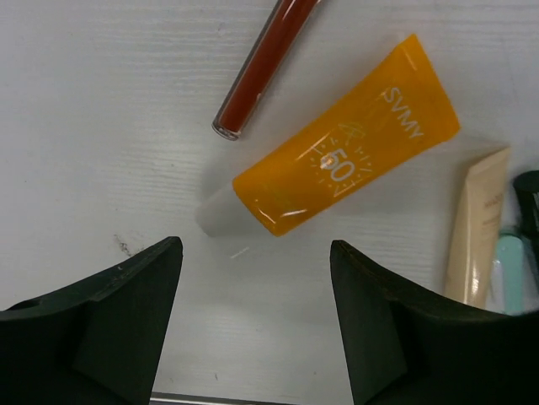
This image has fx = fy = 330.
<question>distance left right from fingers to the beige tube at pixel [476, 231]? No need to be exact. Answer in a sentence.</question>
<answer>Centering the tool tip on the beige tube at pixel [476, 231] calls for a sideways translation of 10 centimetres right.</answer>
